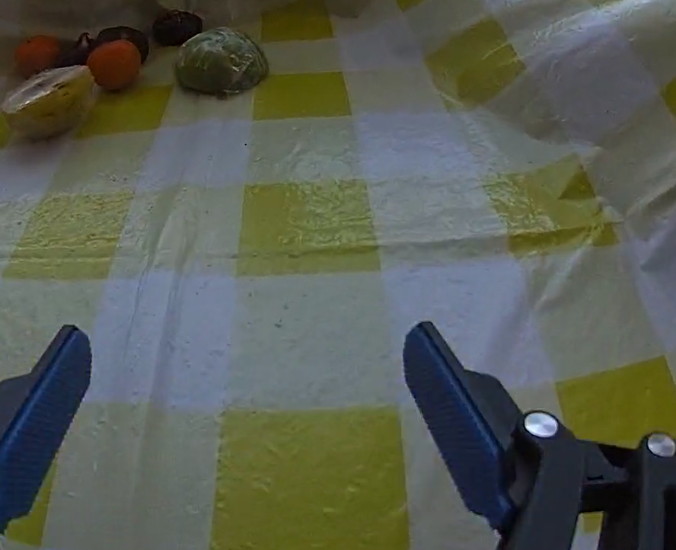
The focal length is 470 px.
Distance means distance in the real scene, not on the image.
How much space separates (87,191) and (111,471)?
0.485 feet

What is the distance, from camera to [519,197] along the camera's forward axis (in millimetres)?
211

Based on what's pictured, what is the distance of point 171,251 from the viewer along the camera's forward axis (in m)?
0.188

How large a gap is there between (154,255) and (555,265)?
0.170 meters

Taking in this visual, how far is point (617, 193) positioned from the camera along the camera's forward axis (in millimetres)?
199

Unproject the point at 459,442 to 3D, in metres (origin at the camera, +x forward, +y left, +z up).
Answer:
(0.088, -0.025, -0.034)

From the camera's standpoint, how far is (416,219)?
0.663 ft

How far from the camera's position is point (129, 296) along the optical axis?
17.3 centimetres

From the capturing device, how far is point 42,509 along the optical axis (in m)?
0.117

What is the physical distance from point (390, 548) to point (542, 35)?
258mm

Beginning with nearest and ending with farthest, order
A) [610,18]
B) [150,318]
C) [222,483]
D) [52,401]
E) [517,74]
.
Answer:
[52,401]
[222,483]
[150,318]
[610,18]
[517,74]

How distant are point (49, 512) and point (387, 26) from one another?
1.157ft

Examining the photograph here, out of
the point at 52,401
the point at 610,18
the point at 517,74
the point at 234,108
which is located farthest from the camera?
the point at 234,108

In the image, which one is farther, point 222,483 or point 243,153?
point 243,153

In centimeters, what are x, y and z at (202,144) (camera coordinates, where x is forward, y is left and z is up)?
(23.7, 7.2, 7.0)

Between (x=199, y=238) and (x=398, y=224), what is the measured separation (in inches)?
3.38

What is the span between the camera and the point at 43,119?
0.728 ft

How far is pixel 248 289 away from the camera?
0.178m

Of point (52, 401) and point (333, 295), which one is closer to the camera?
point (52, 401)

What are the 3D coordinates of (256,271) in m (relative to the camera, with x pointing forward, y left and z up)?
(0.183, 0.032, 0.001)

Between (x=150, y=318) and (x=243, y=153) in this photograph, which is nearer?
(x=150, y=318)

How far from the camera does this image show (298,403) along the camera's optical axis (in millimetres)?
149

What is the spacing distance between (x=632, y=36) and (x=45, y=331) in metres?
0.308
